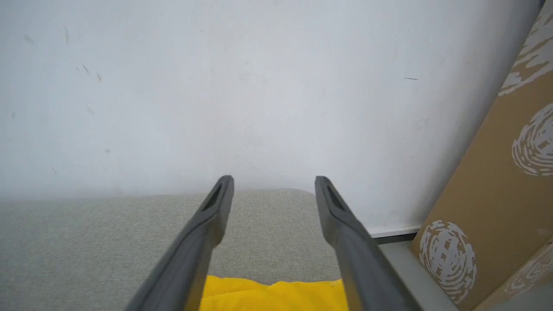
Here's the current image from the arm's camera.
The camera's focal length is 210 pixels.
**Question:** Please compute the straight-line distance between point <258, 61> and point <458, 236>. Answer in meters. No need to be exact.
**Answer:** 0.71 meters.

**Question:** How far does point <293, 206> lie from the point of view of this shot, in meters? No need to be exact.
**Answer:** 0.41 meters.

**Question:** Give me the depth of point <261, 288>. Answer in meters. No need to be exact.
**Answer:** 0.22 meters.

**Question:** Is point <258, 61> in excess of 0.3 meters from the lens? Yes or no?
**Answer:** Yes.

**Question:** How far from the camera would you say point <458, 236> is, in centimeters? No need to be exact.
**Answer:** 58 centimeters.

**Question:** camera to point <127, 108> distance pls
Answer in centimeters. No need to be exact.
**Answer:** 41 centimeters.

